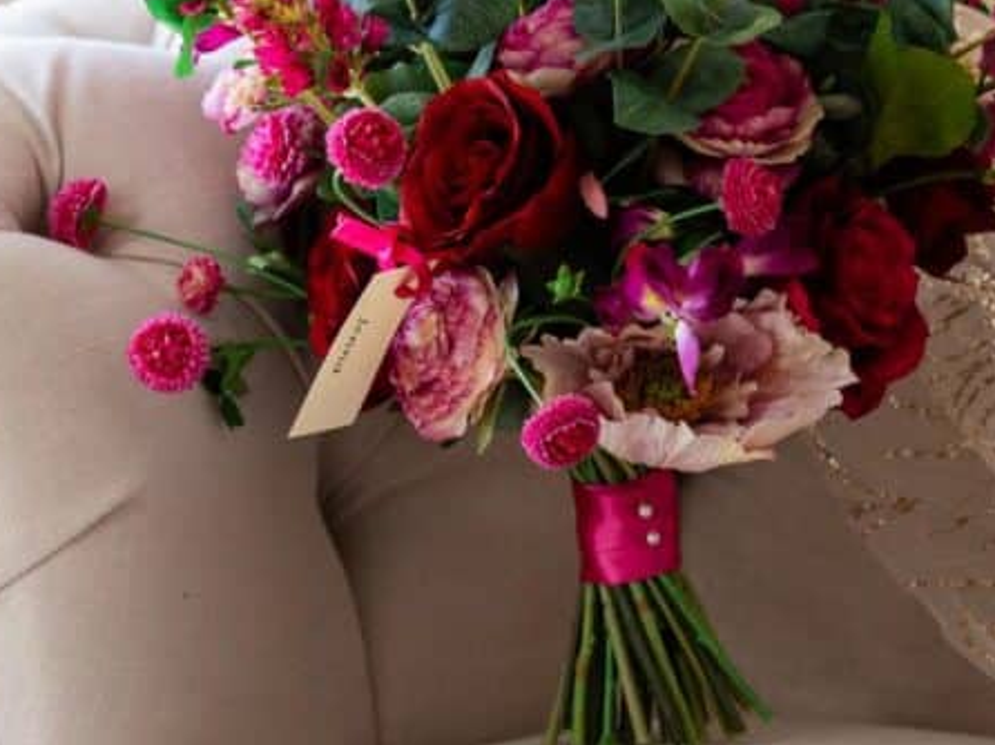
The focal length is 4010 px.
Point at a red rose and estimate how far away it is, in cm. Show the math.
Pixel: (860, 288)
Opposite edges: (833, 177), (880, 404)
Apparent size = sqrt((880 - 833)**2 + (404 - 177)**2) = 232 px
True size ~ 8.1 cm
Depth = focal length * true size / apparent size = 4010 * 8.1 / 232 = 140.0 cm
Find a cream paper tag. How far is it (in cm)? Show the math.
Pixel: (353, 355)
Opposite edges: (308, 438), (402, 266)
Apparent size = sqrt((402 - 308)**2 + (438 - 266)**2) = 196 px
True size ~ 6.8 cm
Depth = focal length * true size / apparent size = 4010 * 6.8 / 196 = 139.1 cm
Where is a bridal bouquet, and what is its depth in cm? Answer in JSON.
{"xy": [605, 101], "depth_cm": 140.3}
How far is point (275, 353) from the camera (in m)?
1.480
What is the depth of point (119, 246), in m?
1.471
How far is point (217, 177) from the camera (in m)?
1.499
